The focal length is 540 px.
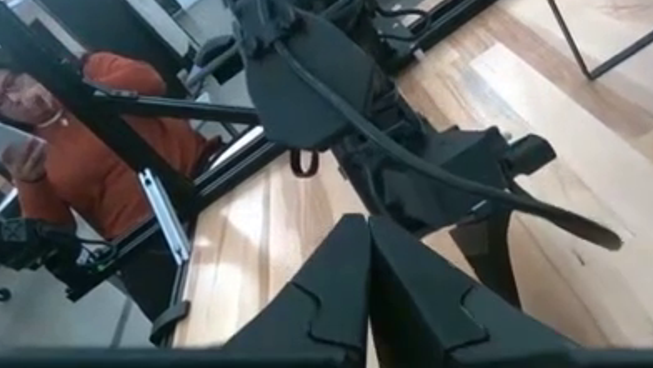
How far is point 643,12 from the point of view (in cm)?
50.1

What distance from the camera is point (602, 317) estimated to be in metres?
0.33

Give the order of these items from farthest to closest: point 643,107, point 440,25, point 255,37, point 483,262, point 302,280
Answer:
1. point 440,25
2. point 643,107
3. point 483,262
4. point 255,37
5. point 302,280

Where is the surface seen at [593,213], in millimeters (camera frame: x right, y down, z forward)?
(189, 21, 386)

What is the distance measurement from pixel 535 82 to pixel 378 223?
48.7 cm

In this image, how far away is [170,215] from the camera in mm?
765

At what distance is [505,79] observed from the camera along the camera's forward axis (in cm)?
57.0

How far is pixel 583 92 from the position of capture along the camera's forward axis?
1.572 ft

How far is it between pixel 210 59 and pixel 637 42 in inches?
38.09

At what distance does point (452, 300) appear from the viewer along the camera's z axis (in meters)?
0.07

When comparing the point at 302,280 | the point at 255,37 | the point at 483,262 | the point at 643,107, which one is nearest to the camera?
the point at 302,280

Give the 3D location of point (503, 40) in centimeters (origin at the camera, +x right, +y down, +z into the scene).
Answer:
(20.9, -17.0, 62.7)

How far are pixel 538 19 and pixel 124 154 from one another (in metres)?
0.57

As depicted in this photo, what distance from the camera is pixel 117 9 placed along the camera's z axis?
133.04 inches

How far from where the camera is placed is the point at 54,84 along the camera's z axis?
69.1 centimetres

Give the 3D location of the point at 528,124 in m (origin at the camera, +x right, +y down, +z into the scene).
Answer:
(0.186, -0.056, 0.496)

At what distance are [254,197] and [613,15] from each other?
488mm

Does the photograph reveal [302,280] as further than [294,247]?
No

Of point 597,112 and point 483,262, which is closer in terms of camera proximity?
point 483,262

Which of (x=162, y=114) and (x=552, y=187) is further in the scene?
(x=162, y=114)

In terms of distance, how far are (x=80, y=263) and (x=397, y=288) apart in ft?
2.98

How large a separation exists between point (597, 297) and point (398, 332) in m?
0.31

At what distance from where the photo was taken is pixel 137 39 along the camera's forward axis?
11.372 ft
